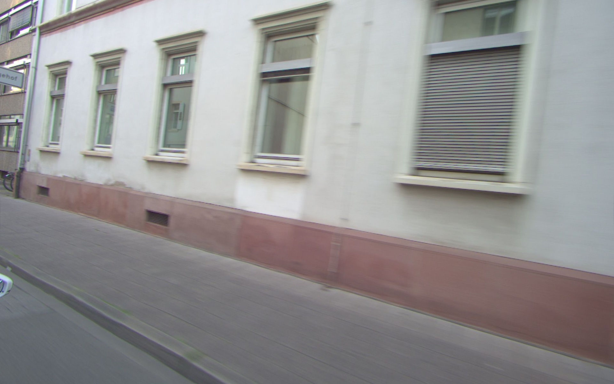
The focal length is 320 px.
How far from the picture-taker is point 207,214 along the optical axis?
20.4ft

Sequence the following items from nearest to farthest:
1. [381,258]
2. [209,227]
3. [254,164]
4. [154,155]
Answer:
[381,258]
[254,164]
[209,227]
[154,155]

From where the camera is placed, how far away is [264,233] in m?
5.48

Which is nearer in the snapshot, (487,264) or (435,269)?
(487,264)

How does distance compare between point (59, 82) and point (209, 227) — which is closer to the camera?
point (209, 227)

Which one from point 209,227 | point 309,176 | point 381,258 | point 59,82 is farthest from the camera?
point 59,82

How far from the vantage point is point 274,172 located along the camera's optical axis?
18.2 ft

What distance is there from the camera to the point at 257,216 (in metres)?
5.63

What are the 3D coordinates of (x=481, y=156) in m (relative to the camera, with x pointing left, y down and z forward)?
(-2.21, -0.55, 4.02)

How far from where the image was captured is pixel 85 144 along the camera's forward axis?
894cm

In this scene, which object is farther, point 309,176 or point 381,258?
point 309,176

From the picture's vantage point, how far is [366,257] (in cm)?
454

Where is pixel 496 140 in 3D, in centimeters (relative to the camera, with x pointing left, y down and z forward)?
(-236, -73, 397)

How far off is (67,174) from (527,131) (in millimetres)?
11316

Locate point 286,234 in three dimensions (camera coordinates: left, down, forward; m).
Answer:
(0.37, 0.55, 5.26)

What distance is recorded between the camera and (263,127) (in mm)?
5977

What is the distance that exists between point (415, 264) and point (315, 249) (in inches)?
59.8

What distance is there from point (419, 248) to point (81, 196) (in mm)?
9055

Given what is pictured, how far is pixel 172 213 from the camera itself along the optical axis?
266 inches

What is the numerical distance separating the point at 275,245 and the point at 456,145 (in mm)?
3120

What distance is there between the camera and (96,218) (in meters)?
8.35

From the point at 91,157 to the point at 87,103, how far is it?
5.29 feet

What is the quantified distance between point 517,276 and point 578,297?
22.3 inches
